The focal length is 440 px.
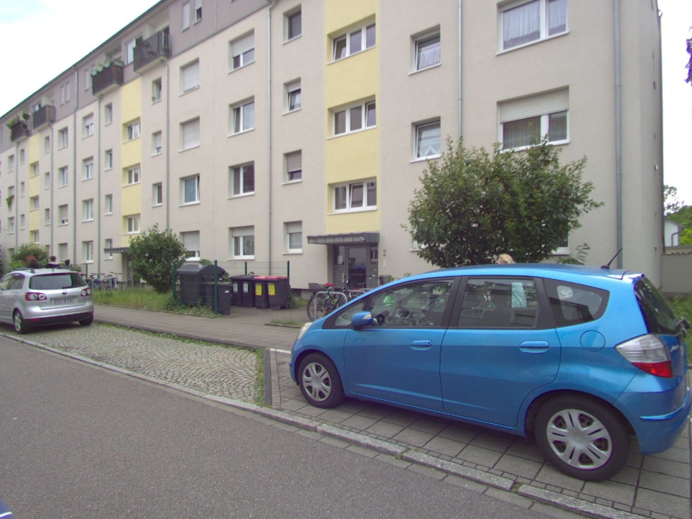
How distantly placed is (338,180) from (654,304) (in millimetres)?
13171

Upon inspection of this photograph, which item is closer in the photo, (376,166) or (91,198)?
(376,166)

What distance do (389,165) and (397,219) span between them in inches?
69.7

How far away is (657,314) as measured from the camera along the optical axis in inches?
126

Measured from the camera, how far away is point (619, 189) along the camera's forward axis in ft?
35.4

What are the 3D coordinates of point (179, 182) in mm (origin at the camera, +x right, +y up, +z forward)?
(-8517, 3834, 21828)

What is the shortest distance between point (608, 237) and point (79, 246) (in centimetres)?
3023

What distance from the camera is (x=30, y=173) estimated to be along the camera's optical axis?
3480 centimetres

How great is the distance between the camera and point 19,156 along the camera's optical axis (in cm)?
3623

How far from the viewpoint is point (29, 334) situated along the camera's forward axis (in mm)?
10293

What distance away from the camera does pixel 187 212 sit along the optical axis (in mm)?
21268

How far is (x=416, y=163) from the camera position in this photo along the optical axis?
14.0 meters

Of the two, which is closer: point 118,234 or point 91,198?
point 118,234

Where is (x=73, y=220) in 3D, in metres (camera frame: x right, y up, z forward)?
(-18.96, 2.66, 29.16)

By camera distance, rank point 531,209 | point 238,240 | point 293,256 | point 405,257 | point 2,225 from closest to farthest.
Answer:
point 531,209 → point 405,257 → point 293,256 → point 238,240 → point 2,225

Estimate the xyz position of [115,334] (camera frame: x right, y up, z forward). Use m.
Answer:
(-5.53, -1.75, 10.13)

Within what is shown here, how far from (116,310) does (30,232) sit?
27418 mm

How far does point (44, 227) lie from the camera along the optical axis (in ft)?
107

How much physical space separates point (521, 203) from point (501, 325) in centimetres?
463

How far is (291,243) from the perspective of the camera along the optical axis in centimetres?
1765

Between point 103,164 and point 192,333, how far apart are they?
22092 millimetres

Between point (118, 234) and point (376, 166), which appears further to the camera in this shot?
point (118, 234)

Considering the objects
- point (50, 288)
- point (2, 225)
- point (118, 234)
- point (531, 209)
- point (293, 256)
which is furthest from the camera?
point (2, 225)
